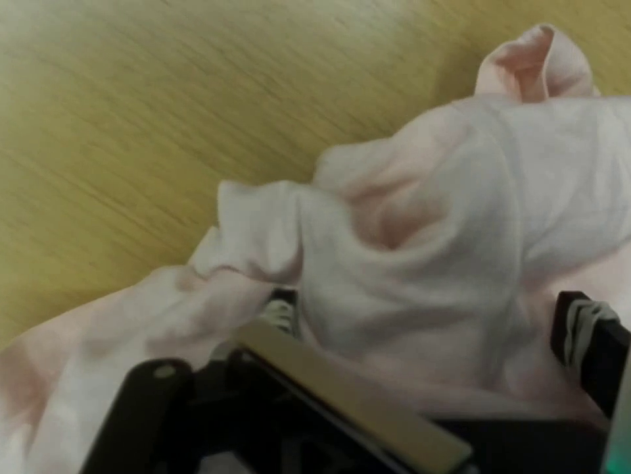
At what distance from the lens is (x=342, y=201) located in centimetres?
15.9

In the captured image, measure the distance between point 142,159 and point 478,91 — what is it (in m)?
0.12

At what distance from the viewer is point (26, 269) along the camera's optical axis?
0.570 ft

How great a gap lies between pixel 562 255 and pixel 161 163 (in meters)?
0.14

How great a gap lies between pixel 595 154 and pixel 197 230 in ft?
0.45

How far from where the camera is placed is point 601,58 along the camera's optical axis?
0.18 m

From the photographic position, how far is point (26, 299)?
0.571 feet

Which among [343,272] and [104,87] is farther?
[104,87]

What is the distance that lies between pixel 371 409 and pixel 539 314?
10.3 centimetres

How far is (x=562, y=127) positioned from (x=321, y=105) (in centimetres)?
8.2

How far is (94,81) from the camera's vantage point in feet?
0.56

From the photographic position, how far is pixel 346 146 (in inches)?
6.61

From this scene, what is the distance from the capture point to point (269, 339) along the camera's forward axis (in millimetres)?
108

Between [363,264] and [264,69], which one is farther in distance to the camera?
[264,69]

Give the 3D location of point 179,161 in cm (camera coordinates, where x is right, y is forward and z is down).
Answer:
(-4.8, 17.4, -2.7)

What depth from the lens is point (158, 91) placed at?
0.17m

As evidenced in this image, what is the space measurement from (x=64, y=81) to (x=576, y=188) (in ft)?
0.58

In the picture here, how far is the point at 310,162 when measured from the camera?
17.6 cm

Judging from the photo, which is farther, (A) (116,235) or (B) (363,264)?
(A) (116,235)

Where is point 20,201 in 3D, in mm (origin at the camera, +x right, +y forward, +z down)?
(-102, 173, -12)

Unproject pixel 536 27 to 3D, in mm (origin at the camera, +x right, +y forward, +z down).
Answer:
(76, 163, -72)
